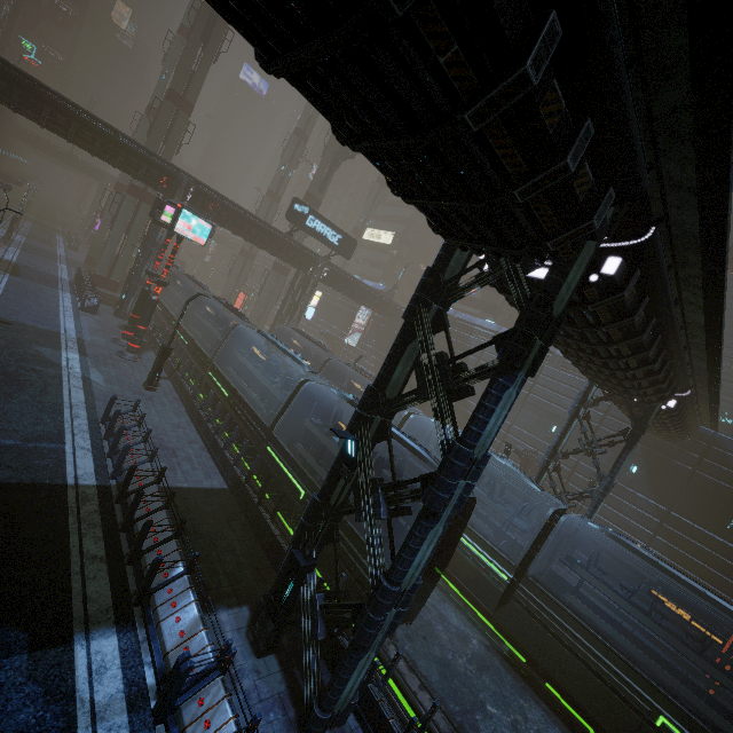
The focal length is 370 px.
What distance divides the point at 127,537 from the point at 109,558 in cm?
73

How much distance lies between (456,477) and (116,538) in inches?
358

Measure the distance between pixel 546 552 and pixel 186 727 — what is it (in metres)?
12.8

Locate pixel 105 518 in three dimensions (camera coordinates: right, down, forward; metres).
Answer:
(-7.18, 4.18, 10.09)

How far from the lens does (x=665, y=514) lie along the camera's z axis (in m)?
25.0

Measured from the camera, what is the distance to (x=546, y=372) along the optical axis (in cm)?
3216

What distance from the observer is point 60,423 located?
13.0 m

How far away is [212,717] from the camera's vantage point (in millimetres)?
6418

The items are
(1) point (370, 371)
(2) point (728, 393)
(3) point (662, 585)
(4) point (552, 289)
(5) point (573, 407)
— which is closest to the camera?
(4) point (552, 289)

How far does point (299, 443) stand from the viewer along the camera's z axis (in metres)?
14.6

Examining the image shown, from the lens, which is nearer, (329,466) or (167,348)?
(329,466)

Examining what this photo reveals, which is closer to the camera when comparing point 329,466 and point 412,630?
point 412,630

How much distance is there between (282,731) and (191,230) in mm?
22037

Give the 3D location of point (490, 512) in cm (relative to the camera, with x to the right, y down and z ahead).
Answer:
(600, 705, 1770)

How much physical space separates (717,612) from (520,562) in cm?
1872

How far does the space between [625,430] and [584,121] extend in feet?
52.7

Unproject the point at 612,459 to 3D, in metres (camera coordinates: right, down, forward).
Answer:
(18.49, 7.02, 27.58)

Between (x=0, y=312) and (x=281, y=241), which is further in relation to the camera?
(x=281, y=241)

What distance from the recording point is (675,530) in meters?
24.2

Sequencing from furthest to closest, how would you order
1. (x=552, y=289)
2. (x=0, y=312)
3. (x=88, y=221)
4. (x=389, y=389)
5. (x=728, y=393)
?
1. (x=88, y=221)
2. (x=728, y=393)
3. (x=0, y=312)
4. (x=389, y=389)
5. (x=552, y=289)

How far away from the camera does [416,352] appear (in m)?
8.77

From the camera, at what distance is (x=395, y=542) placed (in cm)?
1261

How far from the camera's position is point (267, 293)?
1772 inches
